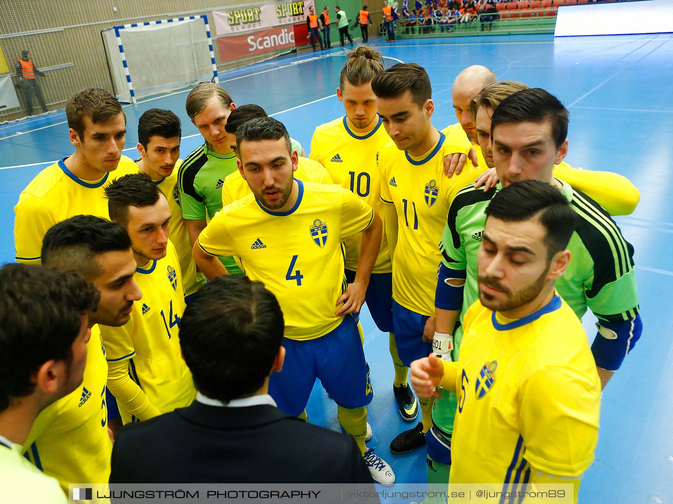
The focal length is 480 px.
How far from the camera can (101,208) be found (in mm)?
3705

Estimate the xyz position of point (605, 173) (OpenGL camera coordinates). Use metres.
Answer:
(1.61, 0.47, -2.92)

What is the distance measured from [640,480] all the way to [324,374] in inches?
93.5

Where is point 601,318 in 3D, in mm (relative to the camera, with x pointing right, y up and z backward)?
(1363, -346, -2513)

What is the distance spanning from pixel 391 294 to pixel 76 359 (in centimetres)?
292

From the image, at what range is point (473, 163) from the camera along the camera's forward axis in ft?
10.7

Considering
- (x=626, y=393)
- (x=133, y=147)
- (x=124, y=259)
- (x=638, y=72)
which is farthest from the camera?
(x=638, y=72)

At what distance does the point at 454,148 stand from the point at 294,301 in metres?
1.53

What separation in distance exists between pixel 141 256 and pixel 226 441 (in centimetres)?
187

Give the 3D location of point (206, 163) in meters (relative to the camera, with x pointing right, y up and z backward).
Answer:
(-1.17, 0.80, -4.28)

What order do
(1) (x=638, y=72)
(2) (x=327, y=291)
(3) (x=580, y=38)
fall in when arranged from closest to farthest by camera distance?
(2) (x=327, y=291), (1) (x=638, y=72), (3) (x=580, y=38)

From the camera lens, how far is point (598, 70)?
16.4m

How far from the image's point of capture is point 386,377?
484 centimetres

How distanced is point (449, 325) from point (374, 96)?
2.15 meters

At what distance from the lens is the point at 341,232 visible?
136 inches

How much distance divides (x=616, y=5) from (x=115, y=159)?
2647 centimetres

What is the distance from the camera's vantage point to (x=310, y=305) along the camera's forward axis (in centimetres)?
324

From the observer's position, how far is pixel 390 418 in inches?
171

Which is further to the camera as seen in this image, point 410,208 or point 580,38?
point 580,38

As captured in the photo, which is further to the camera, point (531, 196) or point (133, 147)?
point (133, 147)

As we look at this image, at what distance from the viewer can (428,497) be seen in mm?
3233

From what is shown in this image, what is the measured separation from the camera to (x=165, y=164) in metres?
4.14
